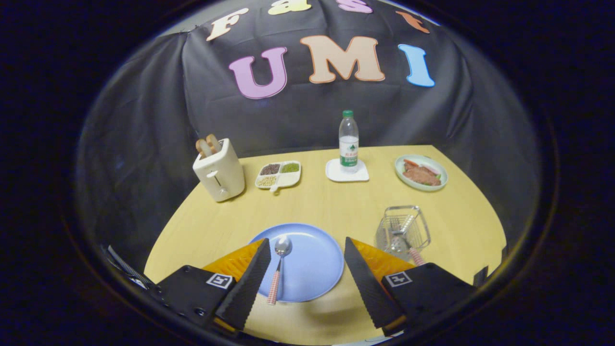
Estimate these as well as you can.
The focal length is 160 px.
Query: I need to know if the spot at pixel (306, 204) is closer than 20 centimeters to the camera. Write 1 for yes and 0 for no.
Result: 0
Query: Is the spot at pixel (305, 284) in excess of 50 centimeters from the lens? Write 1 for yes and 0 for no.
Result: 0
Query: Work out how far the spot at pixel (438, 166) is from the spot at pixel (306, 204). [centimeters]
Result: 51.4 centimeters
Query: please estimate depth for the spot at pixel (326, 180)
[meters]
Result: 0.511 meters
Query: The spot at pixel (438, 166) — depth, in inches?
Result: 17.6 inches
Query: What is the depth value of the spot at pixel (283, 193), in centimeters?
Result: 47.5 centimeters
